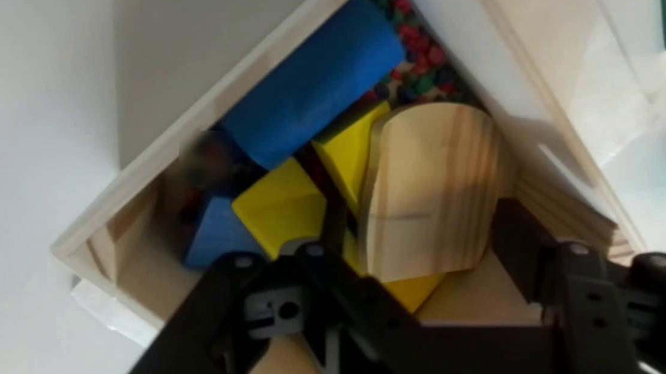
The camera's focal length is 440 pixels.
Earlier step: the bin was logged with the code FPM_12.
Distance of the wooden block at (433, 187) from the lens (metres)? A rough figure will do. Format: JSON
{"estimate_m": 0.17}
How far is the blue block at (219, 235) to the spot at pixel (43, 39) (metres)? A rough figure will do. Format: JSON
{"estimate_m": 0.09}
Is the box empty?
No, it holds several things.
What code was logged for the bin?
The bin was logged with the code FPM_12.
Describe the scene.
A black gripper is over a light wooden box on a pale surface. Inside are blue and yellow blocks, a rounded piece of bare wood with visible grain, and something with many small red, green and dark spots or pieces at the far end.
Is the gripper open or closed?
The gripper is open, with a gap between its black fingers.
